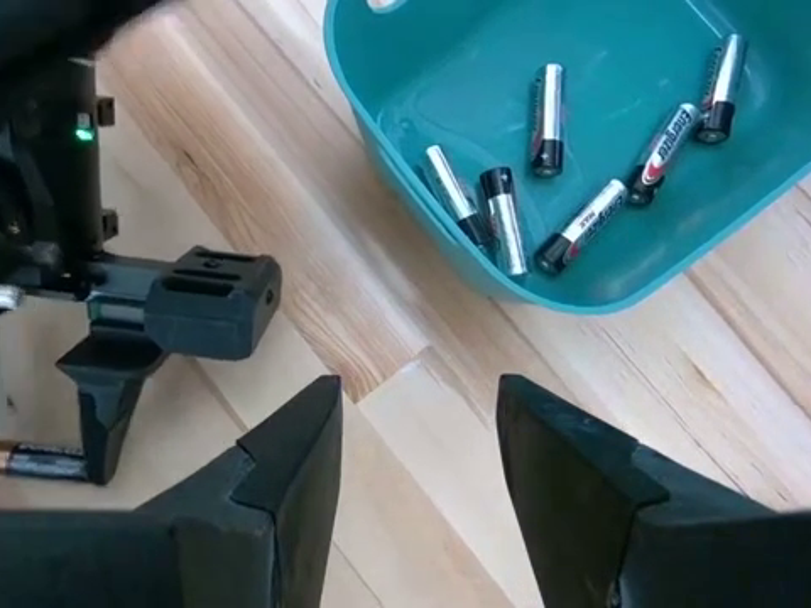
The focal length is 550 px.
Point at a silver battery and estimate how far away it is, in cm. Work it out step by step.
Location: (462, 205)
Edges: (426, 152), (466, 217)
Size in the image = √((466 - 426)² + (217 - 152)²) = 76 px
True size ≈ 3.5 cm
Distance from the camera = focal length × true size / size in the image = 550 × 3.5 / 76 = 25.3 cm
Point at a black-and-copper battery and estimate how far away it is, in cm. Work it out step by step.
Location: (727, 61)
Edges: (710, 142), (735, 33)
Size in the image = √((735 - 710)² + (142 - 33)²) = 112 px
True size ≈ 5.4 cm
Distance from the camera = focal length × true size / size in the image = 550 × 5.4 / 112 = 26.5 cm
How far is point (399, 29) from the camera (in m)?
0.222
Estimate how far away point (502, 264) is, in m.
0.243
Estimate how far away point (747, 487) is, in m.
0.237
